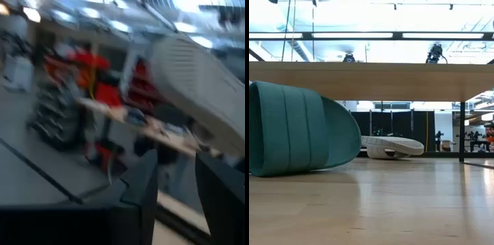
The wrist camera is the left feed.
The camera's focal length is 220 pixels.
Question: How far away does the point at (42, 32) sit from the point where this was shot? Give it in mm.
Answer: 5137 mm.

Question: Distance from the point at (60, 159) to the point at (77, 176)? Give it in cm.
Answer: 47.7 cm.

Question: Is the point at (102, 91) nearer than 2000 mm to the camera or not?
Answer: No.

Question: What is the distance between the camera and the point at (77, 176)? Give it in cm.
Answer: 282.1 cm.

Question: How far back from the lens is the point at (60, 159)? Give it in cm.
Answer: 317.3 cm.

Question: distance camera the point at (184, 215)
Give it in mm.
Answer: 812 mm.

